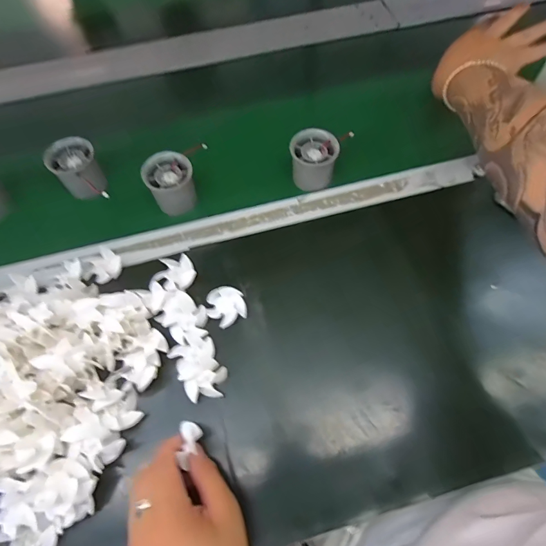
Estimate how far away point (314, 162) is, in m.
0.43
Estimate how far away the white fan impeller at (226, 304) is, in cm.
40.1
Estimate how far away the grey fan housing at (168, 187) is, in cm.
44.7
